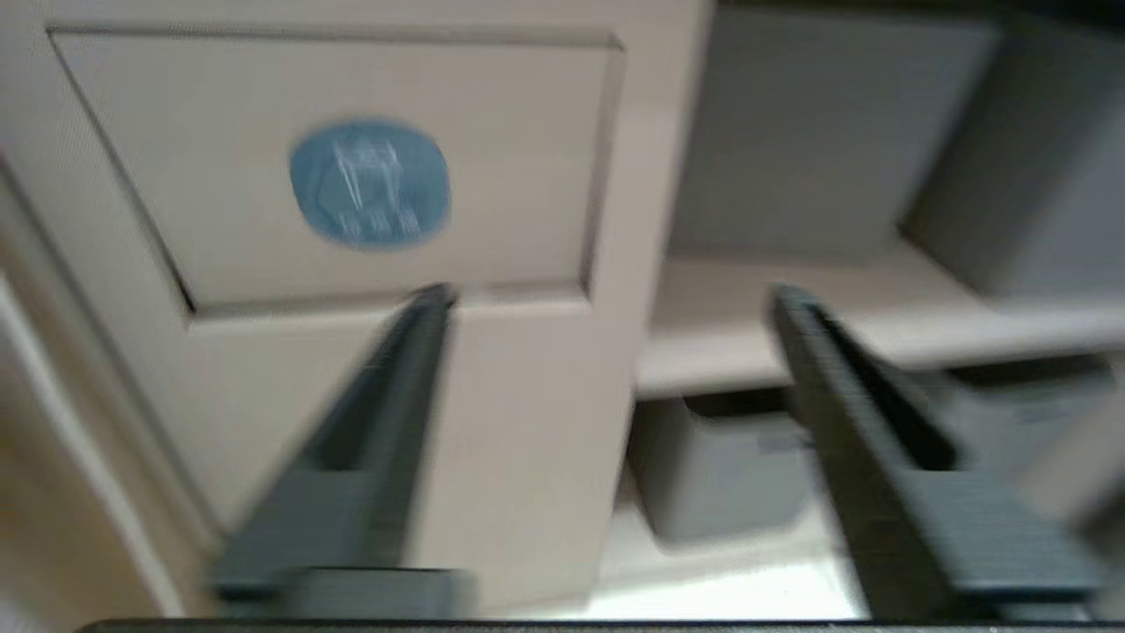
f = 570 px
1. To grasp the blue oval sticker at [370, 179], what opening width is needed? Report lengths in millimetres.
Around 99 mm across.
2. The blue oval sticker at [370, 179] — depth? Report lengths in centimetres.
Somewhere near 37.6 cm.
